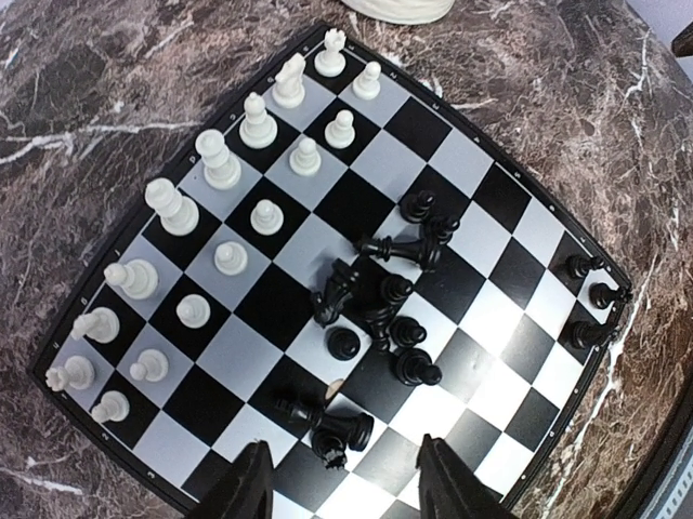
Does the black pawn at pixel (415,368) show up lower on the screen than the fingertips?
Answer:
no
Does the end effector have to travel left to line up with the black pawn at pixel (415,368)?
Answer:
no
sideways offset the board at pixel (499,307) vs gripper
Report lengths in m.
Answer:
right: 0.087 m
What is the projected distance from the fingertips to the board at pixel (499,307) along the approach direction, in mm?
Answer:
103 mm
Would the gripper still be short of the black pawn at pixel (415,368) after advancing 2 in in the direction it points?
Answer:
yes
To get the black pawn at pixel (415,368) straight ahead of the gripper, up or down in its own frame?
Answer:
down
